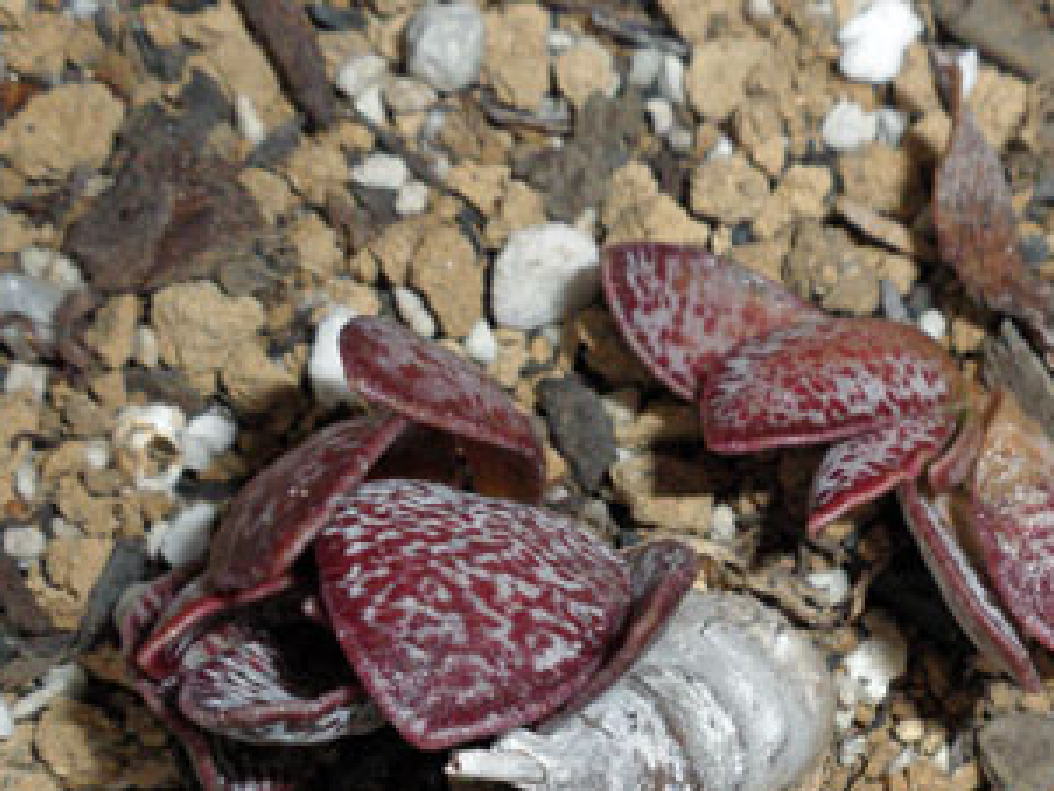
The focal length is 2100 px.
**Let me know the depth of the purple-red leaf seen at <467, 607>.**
around 12.6 cm

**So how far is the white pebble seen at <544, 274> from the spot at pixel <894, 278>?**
around 2.7 cm

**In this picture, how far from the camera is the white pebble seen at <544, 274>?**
around 15.8 cm

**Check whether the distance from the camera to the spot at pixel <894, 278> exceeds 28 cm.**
no

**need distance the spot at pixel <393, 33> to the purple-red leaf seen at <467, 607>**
around 5.6 cm

